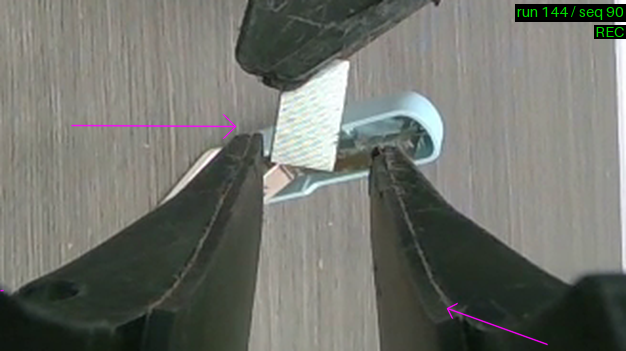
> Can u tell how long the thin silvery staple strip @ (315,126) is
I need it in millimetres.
18 millimetres
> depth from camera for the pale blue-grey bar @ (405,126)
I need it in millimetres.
297 millimetres
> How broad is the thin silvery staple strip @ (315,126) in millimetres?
12 millimetres
